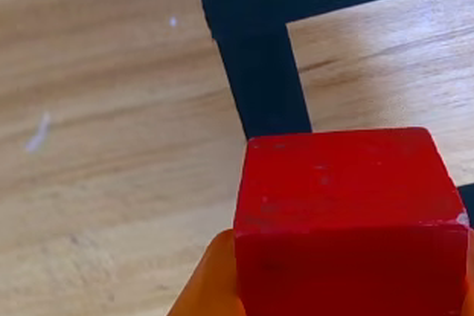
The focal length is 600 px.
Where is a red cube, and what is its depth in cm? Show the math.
Position in the image: (351, 223)
Edges: (239, 267), (465, 254)
Size in pixels = √((465 - 239)² + (267 - 254)²) = 226 px
Actual size ≈ 4.1 cm
Depth = focal length · actual size / size in pixels = 600 · 4.1 / 226 = 10.9 cm
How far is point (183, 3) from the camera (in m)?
0.162
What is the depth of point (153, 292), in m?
0.205
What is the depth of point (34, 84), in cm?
17.0
